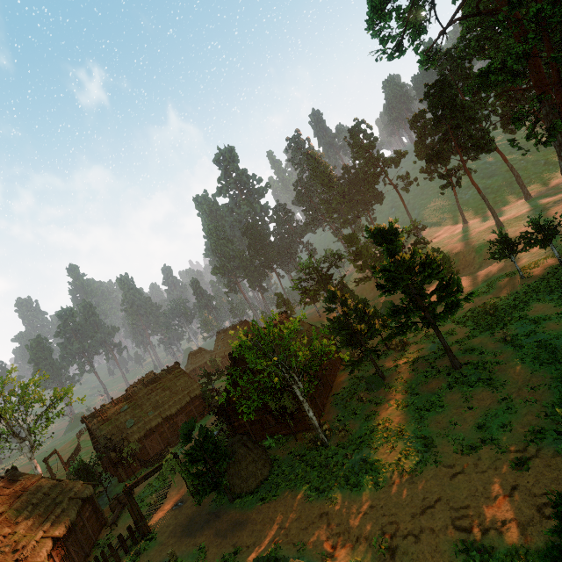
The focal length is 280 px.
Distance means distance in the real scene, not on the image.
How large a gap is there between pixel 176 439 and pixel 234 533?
19.9 meters

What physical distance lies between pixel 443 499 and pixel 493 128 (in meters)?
62.5

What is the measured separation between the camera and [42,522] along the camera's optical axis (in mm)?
18953

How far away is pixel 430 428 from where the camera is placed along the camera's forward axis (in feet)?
53.4

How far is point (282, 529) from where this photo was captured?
15211mm

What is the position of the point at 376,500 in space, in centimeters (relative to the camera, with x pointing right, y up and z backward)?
(469, -1082, -1383)

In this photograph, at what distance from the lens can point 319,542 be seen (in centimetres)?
1367

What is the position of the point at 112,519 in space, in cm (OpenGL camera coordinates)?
(-1364, -1934, -2280)

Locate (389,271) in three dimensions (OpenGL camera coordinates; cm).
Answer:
(715, 61, -1852)

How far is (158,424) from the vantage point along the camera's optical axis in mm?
34406

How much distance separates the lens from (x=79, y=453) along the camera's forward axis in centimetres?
5022

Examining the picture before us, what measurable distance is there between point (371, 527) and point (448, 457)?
199 inches

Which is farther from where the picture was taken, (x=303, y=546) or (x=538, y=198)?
(x=538, y=198)

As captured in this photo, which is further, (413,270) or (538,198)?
(538,198)

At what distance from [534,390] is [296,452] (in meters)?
15.1

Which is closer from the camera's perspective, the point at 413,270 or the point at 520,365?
the point at 520,365

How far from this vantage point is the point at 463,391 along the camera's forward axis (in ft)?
57.0

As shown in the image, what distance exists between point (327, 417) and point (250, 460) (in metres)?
6.79

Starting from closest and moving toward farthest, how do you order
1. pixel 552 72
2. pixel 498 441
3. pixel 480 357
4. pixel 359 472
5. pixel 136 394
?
pixel 498 441 < pixel 359 472 < pixel 480 357 < pixel 552 72 < pixel 136 394

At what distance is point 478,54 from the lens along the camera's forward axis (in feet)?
121

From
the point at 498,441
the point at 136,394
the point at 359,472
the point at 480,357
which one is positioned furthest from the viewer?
the point at 136,394

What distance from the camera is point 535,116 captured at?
2470 centimetres

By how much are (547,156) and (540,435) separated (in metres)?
72.2
